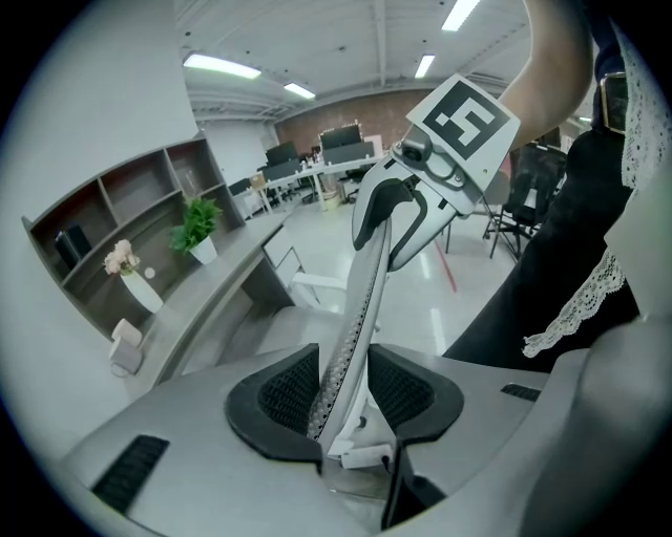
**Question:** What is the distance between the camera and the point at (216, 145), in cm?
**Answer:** Roughly 262.7 cm.

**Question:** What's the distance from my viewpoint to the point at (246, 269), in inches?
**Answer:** Roughly 22.7 in.

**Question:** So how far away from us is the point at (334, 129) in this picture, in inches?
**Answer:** Roughly 77.0 in.

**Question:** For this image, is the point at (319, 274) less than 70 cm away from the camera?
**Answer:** No.

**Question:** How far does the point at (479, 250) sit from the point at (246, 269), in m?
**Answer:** Roughly 1.818 m.

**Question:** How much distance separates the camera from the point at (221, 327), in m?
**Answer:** Roughly 0.756 m.

